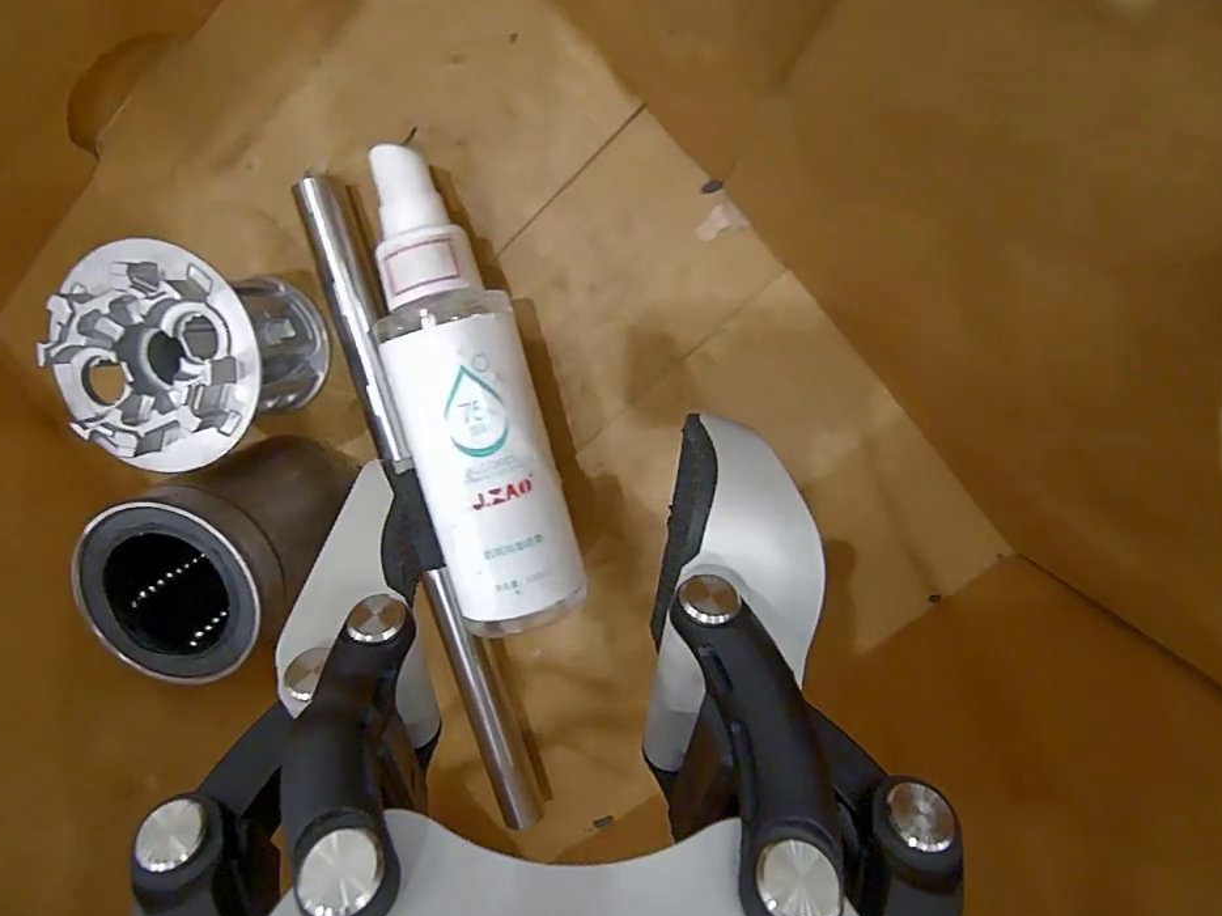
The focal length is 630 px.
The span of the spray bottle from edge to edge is 3.6 cm.
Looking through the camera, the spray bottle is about 16.4 cm away.
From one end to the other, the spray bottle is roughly 13.8 cm.
